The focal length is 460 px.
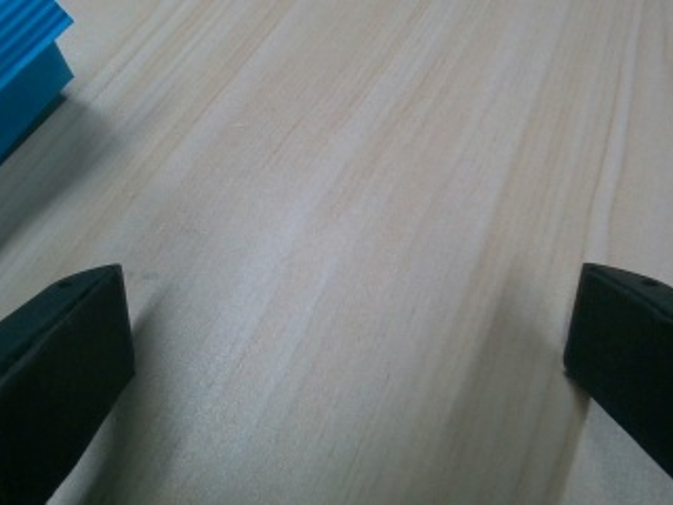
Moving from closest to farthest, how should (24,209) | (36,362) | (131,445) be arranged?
(36,362), (131,445), (24,209)

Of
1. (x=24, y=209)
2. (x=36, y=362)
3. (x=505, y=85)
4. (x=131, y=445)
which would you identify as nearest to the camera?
(x=36, y=362)

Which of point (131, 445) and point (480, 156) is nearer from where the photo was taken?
point (131, 445)

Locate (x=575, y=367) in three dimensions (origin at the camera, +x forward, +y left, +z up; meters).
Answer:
(0.098, -0.049, -0.024)

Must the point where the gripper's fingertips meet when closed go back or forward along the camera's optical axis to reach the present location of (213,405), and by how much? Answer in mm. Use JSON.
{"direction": "back", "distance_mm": 21}

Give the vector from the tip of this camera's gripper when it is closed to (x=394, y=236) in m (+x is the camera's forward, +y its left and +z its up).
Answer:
(0.001, -0.013, 0.011)

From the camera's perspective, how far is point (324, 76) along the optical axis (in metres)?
0.138

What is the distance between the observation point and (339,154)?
0.410ft

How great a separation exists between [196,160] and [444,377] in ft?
0.270

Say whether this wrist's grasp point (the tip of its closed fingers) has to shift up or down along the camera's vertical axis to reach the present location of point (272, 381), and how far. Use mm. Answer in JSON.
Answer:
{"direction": "down", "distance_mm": 20}

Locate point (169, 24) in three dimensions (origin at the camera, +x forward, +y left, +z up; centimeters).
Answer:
(14.4, 5.4, 7.4)

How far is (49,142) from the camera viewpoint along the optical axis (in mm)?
119

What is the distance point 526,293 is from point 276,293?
0.059m

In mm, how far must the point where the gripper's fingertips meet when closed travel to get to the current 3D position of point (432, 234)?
25

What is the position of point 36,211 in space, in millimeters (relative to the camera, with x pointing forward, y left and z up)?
(109, 76, 10)

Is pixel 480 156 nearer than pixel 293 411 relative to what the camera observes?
No

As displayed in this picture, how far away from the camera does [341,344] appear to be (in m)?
0.101

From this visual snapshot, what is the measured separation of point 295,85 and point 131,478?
11.0cm

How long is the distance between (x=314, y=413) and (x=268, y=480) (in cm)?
1.6

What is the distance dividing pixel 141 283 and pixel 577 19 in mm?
161

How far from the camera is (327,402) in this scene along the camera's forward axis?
0.312 ft

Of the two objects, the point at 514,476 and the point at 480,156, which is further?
the point at 480,156

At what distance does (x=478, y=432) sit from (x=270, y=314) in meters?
0.050

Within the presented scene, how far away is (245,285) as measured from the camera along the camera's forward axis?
0.105 m

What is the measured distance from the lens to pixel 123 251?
0.349 ft

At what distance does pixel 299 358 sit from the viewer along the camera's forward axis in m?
0.099

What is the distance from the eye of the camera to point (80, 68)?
0.133m
